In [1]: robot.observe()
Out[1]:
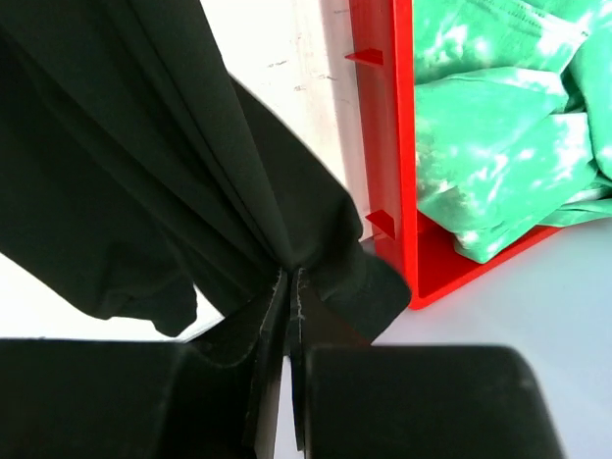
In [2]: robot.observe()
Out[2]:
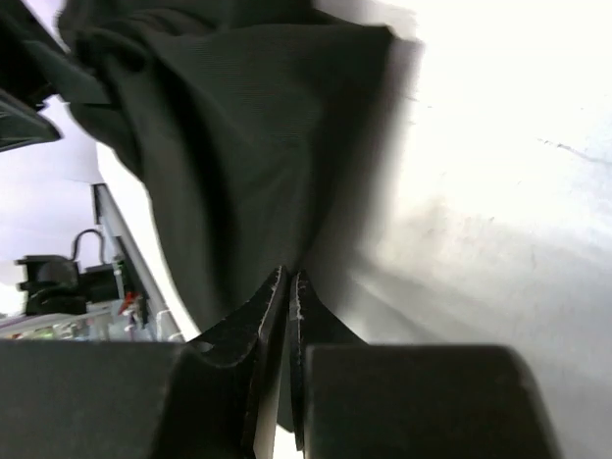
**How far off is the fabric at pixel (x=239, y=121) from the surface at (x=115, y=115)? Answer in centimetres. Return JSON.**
{"estimate_cm": 27.4}

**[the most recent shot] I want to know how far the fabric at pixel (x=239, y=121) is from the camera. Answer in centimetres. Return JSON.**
{"estimate_cm": 17.9}

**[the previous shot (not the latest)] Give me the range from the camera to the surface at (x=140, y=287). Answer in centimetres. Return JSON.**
{"estimate_cm": 25.4}

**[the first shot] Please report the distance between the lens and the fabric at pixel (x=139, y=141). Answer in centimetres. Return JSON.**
{"estimate_cm": 18.3}

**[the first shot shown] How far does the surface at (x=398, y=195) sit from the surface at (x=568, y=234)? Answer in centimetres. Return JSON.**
{"estimate_cm": 23.7}

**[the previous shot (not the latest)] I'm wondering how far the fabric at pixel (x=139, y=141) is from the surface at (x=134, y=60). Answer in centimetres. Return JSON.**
{"estimate_cm": 3.6}

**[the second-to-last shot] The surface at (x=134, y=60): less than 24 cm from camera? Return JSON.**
{"estimate": true}

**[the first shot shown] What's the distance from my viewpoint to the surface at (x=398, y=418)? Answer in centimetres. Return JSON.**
{"estimate_cm": 2.9}

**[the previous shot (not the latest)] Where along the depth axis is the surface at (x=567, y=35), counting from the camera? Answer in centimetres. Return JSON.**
{"estimate_cm": 29.2}

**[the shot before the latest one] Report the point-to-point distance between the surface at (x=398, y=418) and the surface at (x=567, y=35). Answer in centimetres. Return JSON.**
{"estimate_cm": 36.4}

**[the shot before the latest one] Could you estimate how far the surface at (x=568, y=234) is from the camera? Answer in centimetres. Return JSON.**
{"estimate_cm": 39.9}

